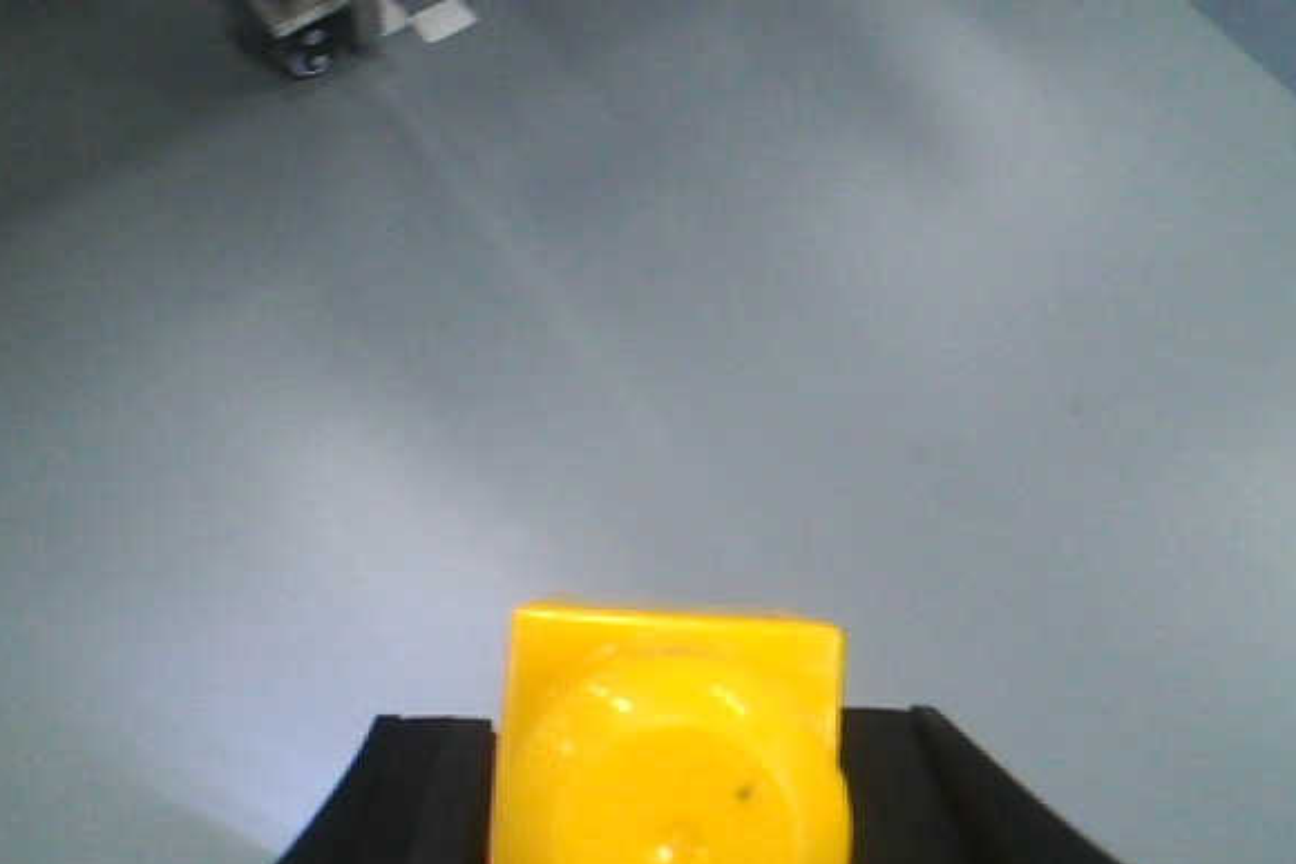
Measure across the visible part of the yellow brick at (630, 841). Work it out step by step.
Actual size: about 3.5 cm
Opposite edges: (491, 835), (850, 851)
Apparent size = sqrt((850 - 491)^2 + (851 - 835)^2) = 359 px
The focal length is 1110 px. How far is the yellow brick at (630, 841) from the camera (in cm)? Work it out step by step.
Distance from the camera = focal length * actual size / apparent size = 1110 * 3.5 / 359 = 10.8 cm
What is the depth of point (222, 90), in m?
1.325
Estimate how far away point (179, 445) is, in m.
1.158
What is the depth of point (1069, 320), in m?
1.380
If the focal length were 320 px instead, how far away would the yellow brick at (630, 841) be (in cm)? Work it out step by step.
Distance from the camera = focal length * actual size / apparent size = 320 * 3.5 / 359 = 3.1 cm
